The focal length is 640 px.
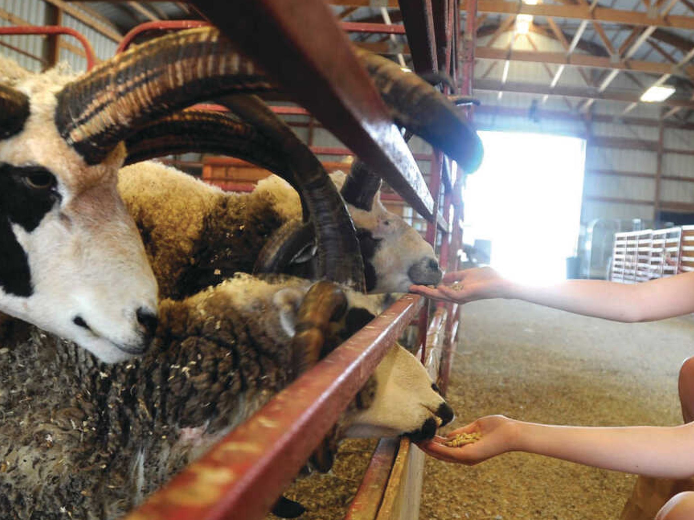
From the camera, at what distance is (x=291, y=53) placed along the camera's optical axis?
0.57 m

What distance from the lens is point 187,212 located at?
106 inches

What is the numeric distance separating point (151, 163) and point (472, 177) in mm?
11290

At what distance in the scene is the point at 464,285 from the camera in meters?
2.29

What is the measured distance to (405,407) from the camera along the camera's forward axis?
1.67 metres

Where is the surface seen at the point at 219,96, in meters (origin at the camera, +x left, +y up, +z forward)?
(0.24, 0.32, 1.33)

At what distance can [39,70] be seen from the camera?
1507cm

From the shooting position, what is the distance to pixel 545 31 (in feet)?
65.1

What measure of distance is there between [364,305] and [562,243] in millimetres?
20524

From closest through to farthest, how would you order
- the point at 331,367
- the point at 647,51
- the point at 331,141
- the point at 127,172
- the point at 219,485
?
the point at 219,485, the point at 331,367, the point at 127,172, the point at 647,51, the point at 331,141

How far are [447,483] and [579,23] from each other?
18830mm

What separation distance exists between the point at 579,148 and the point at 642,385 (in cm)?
1730

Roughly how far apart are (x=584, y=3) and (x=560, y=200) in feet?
28.7

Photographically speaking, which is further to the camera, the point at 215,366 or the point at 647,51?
the point at 647,51

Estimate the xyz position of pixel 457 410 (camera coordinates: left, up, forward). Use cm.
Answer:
(-72, -99, 408)

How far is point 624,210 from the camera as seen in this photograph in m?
20.5

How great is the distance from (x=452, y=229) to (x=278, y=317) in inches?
118

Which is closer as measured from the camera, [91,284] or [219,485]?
[219,485]

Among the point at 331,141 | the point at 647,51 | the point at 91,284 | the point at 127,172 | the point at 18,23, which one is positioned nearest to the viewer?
the point at 91,284

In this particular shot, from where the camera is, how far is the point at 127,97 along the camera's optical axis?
1394mm

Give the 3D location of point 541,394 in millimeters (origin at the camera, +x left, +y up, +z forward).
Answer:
(-1468, -1017, 4647)

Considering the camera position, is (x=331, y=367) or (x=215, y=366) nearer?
(x=331, y=367)

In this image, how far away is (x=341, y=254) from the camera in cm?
197
